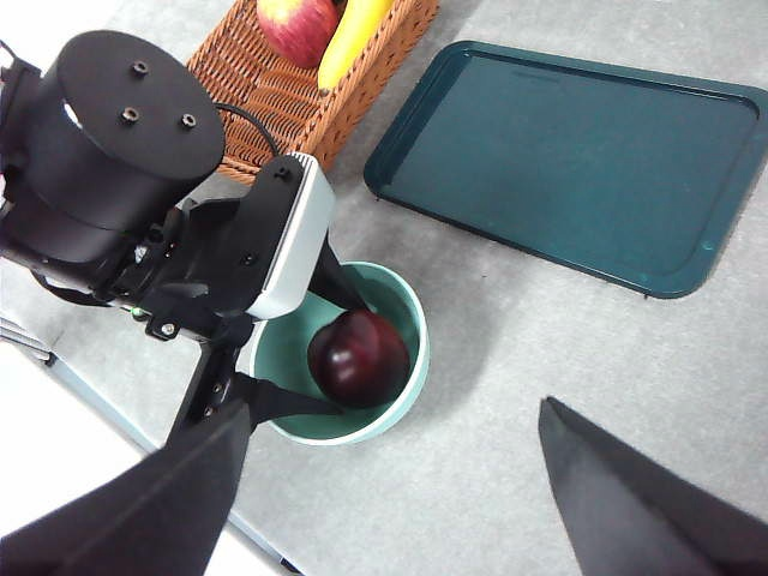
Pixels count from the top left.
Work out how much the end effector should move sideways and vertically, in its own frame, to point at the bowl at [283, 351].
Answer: Aligning the claw with the bowl at [283, 351] in the gripper's frame takes 7.0cm to the left and 8.9cm down.
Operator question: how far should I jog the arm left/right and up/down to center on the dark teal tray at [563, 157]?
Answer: Move 12.3cm to the right and 1.7cm up to align with the dark teal tray.
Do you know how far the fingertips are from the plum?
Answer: roughly 18.1cm
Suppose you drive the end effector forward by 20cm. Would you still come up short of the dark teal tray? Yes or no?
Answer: Yes
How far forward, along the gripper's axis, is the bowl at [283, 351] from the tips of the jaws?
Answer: That'd be 19.9cm.
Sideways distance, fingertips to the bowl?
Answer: Approximately 7.0cm to the left.
